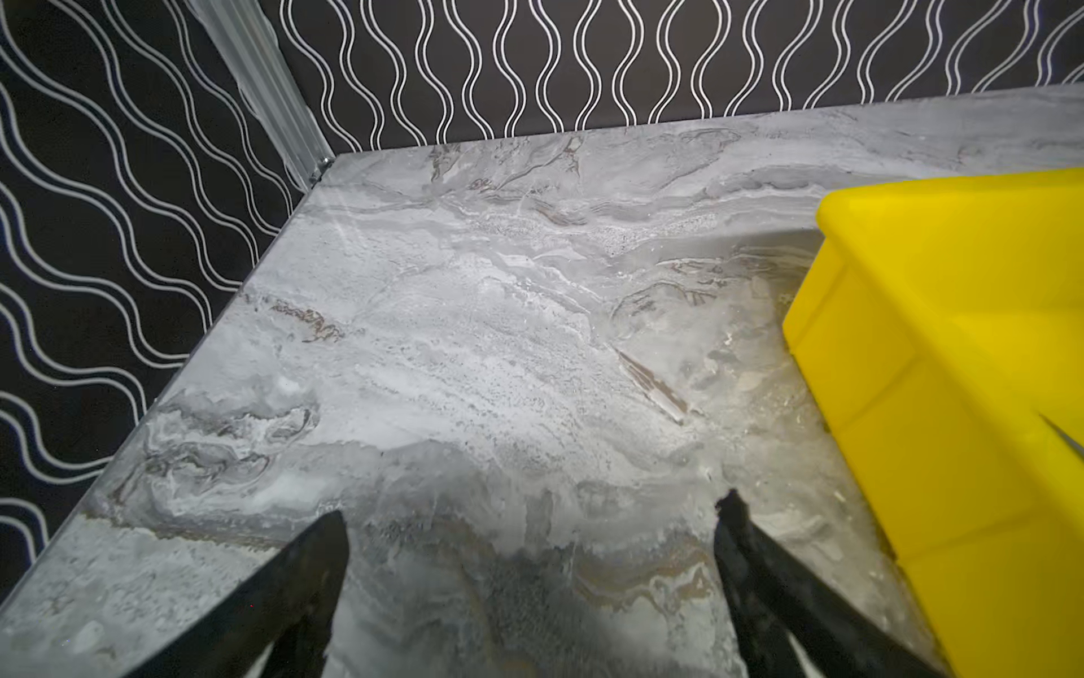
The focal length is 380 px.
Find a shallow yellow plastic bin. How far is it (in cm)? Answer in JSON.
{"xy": [935, 321], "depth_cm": 11.9}
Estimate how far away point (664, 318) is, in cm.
23.6
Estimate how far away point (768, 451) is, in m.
0.178
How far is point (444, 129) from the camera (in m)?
0.449
